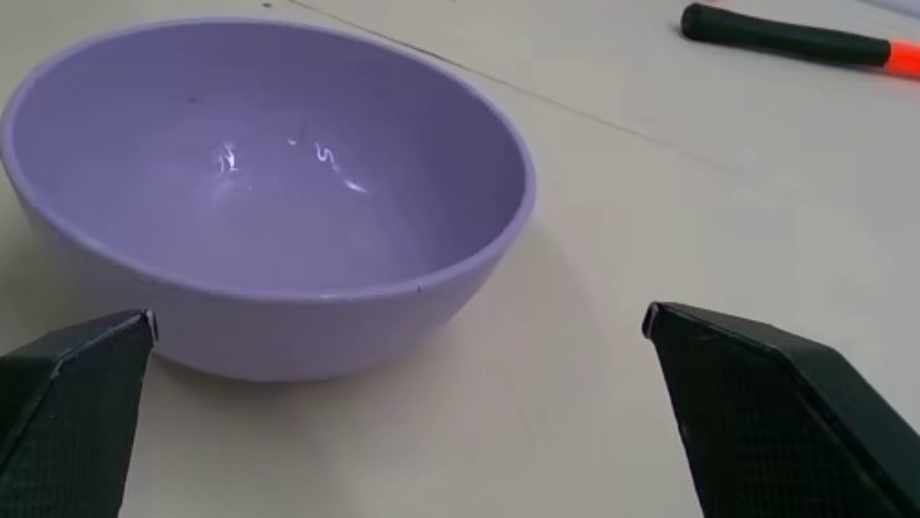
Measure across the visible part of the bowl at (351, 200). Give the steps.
Real size ≈ 11.4 cm
Edges: (19, 200), (534, 200)
Size in the image = 534 − 19 = 515 px
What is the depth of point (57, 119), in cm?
19.0
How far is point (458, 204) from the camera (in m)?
0.216
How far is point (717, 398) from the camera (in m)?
0.085
